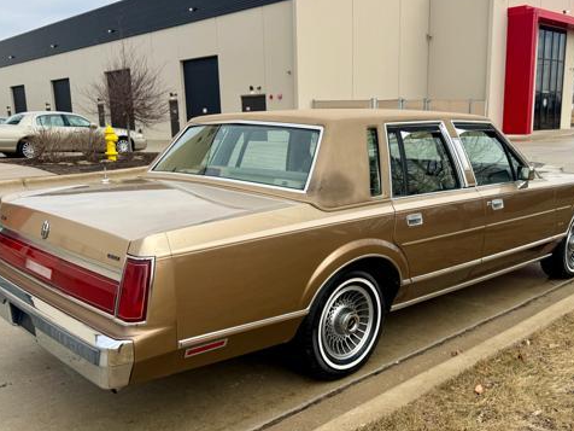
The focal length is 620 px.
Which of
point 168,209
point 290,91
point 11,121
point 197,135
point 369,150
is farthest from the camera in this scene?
point 290,91

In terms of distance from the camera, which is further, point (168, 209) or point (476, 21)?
point (476, 21)

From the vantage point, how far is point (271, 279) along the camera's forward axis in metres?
3.24

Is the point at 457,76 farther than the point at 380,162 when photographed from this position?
Yes

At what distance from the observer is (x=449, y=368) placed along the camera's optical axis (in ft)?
12.4

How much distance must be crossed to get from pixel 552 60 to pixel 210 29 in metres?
19.9

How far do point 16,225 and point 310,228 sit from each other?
69.1 inches

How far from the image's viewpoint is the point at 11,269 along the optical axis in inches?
145

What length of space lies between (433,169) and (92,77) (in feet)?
134

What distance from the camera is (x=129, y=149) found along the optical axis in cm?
2096

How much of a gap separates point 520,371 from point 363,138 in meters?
1.75

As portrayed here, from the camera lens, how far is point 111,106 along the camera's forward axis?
30.9 m

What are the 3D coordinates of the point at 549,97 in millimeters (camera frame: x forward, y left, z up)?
(36688, -15589, 7015)

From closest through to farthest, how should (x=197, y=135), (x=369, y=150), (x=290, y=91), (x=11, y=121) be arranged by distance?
(x=369, y=150) → (x=197, y=135) → (x=11, y=121) → (x=290, y=91)

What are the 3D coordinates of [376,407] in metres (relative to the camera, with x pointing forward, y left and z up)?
(3.33, -0.49, -1.05)

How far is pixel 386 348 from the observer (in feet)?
14.4

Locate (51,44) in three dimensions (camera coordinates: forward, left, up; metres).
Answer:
(45.96, 17.15, 12.44)

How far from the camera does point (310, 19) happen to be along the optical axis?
27.9 metres

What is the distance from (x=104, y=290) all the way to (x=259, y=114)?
6.25 ft

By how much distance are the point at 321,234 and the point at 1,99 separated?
57586 mm

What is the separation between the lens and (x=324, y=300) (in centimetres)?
358

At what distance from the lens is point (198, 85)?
34833 mm
